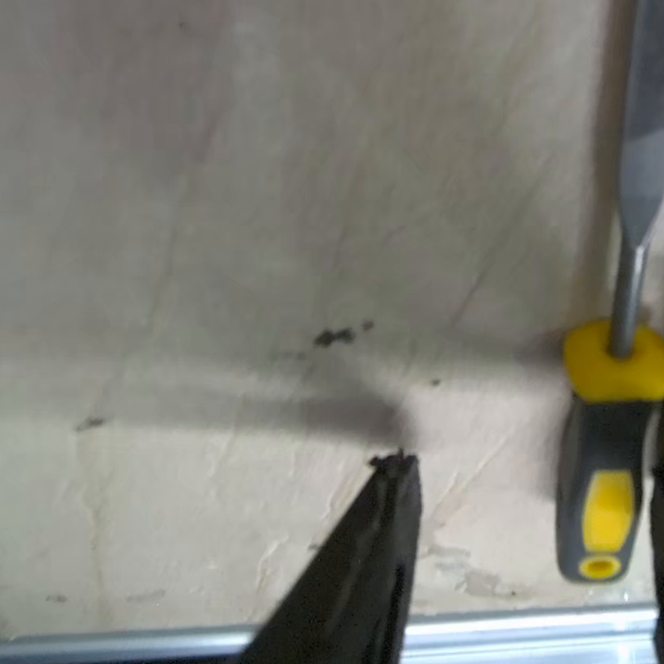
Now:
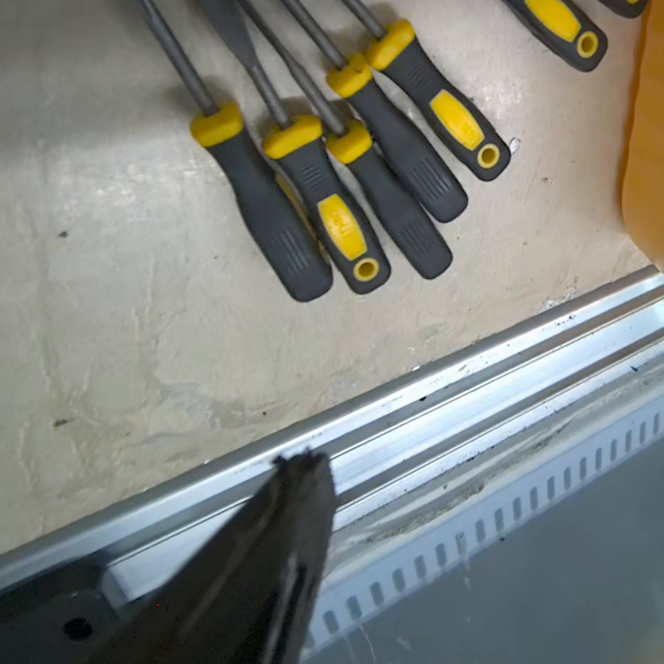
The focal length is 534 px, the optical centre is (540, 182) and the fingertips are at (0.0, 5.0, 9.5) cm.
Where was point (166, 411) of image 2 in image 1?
[423, 565]
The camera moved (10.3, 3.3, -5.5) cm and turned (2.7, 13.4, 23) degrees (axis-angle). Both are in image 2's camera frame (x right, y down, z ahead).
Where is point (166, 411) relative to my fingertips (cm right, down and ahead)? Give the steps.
In image 1: (423, 565)
Lens distortion: small
Corrected for the turn = (423, 565) rotated by (-2.7, -13.4, -23) degrees = (464, 666)
Parallax in x = 464 - 166 = 298 px
Pixels from centre = 464 - 540 = -76 px
Depth = (focal length × move right - pixels from centre × move ahead) / parallax = (534 × 10.3 - (-76) × (-5.5)) / 298 = (5500.2 - 418) / 298 = 5082.2 / 298 = 17.1 cm
Right of the camera ≈ -12.0 cm
Down from the camera ≈ 6.8 cm
Offset = (right, down, depth) - fingertips = (-12.0, 6.8, 17.1) - (0.0, 5.0, 9.5) = (-12.0, 1.8, 7.6) cm
If I closed now, would that point be between the fingertips? no
